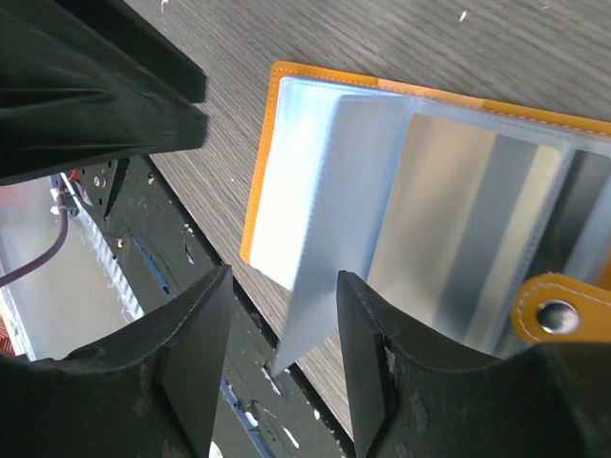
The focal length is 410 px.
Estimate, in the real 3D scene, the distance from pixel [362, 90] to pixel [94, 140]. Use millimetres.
My estimate is 101 mm.
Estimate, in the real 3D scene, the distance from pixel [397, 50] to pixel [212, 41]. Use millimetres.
My estimate is 119 mm.
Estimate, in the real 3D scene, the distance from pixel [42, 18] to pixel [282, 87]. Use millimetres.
My estimate is 100 mm.
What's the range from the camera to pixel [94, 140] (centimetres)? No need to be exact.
14 cm from the camera.
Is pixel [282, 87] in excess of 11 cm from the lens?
Yes.
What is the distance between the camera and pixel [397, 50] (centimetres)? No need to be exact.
Roughly 16 cm from the viewpoint.
